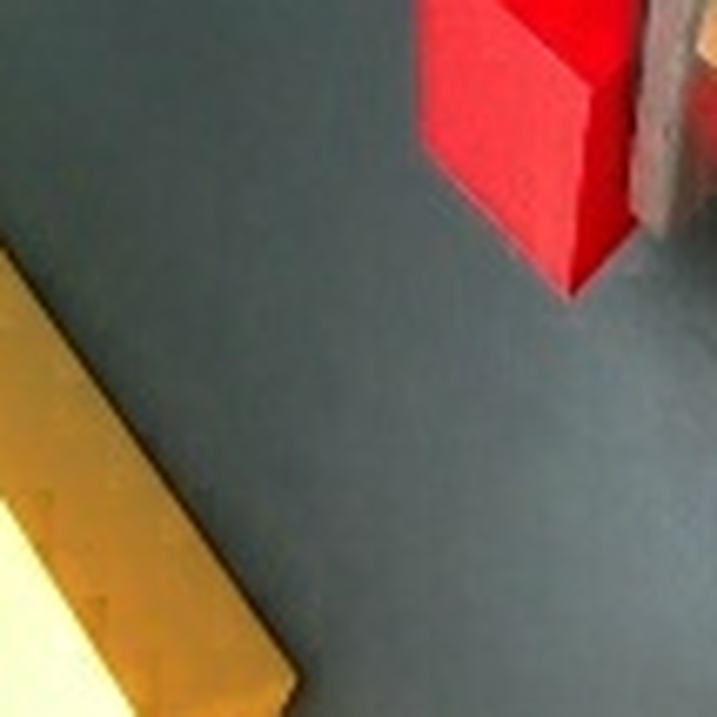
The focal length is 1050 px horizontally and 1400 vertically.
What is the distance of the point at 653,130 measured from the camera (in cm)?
12.9

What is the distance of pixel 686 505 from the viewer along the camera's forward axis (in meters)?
0.21

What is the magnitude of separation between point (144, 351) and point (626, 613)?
0.14 meters

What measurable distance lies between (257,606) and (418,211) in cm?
8.2

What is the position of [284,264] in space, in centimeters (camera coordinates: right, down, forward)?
(-1.7, -1.7, 26.3)

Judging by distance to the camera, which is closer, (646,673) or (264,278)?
(646,673)

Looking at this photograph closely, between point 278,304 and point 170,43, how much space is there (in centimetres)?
6.5

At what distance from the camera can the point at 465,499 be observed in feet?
0.76

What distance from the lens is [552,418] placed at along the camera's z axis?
222 mm

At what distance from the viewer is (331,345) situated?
0.25 m

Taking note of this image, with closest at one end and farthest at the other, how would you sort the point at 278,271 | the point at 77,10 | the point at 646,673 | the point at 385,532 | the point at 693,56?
the point at 693,56 → the point at 646,673 → the point at 385,532 → the point at 278,271 → the point at 77,10

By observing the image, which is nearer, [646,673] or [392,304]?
[646,673]

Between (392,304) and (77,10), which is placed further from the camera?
(77,10)

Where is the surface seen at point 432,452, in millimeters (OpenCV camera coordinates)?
(17, 16, 238)

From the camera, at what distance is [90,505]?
24.9 cm

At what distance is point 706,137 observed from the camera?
132mm

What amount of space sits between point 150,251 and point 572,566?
13.1 centimetres

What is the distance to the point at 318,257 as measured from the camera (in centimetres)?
25.7

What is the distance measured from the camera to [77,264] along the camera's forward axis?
0.30m

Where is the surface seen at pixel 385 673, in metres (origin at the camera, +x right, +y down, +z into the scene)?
(0.007, 0.053, 0.242)

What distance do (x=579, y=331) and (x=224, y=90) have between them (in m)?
0.11

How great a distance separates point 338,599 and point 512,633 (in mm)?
44

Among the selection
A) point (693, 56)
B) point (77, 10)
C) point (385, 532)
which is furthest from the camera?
point (77, 10)
